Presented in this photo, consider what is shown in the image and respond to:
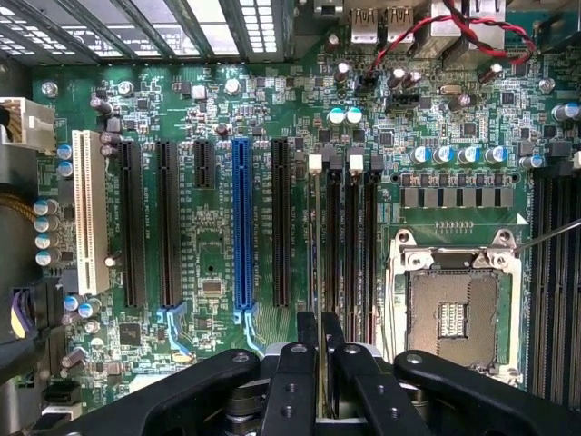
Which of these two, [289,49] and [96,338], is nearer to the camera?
[289,49]

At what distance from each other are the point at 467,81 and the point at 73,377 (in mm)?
278

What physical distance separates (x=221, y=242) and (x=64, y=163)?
9.3 centimetres

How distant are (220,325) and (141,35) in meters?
0.153

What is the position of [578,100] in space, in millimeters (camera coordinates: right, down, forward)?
(158, -67, 194)

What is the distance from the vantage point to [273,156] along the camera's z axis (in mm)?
189

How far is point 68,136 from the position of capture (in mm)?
195

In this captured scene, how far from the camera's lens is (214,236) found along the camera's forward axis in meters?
0.200

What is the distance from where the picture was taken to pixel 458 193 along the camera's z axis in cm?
19.2

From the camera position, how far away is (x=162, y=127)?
19.6 centimetres

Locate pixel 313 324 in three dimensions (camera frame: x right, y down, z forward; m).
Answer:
(0.009, 0.040, 0.139)

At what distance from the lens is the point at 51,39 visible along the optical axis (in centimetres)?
16.5

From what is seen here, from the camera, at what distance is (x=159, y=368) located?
204 mm

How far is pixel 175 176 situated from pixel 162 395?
132mm

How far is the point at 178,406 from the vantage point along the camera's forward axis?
0.274 feet

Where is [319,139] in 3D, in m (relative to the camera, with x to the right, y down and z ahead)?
(0.016, -0.045, 0.196)

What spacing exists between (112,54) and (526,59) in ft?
0.719

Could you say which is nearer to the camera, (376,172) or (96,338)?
(376,172)

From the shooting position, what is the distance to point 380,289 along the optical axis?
0.654 ft

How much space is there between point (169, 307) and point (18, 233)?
9.1 centimetres
